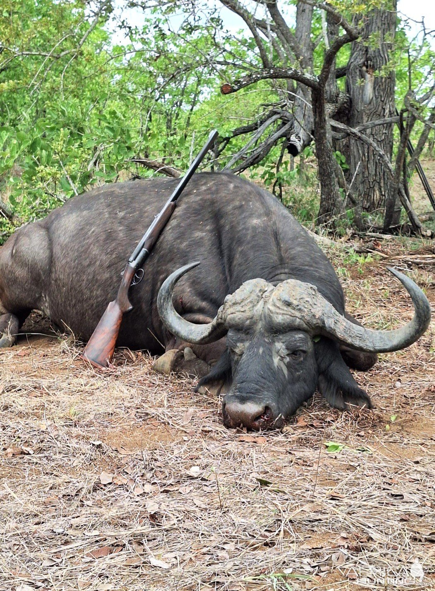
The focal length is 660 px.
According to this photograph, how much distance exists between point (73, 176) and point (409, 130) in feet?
14.4

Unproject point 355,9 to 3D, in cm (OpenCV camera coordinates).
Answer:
(133, -274, 632)

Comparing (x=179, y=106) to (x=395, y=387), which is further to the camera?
(x=179, y=106)

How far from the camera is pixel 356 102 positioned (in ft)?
33.0

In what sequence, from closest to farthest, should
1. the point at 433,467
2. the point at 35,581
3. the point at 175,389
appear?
the point at 35,581
the point at 433,467
the point at 175,389

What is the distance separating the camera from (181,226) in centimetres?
614

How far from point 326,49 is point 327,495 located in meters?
5.93

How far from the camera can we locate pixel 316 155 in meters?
8.92

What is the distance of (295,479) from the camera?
139 inches

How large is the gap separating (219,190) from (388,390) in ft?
7.87

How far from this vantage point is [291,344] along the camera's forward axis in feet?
14.7

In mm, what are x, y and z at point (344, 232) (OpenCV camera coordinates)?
(1758, -871, 9094)

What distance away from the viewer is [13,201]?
8312 mm

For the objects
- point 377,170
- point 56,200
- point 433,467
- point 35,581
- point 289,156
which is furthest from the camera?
point 289,156

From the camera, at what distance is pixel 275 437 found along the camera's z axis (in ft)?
13.6

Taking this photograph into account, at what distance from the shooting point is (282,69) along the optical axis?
23.8 feet

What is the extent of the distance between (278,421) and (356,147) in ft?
22.6

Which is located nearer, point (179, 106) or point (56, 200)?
point (56, 200)

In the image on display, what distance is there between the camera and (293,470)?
145 inches

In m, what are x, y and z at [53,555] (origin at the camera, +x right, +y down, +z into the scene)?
(-0.71, 1.13, 2.85)

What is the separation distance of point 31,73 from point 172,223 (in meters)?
5.26

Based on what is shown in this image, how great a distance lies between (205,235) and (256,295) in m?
1.49
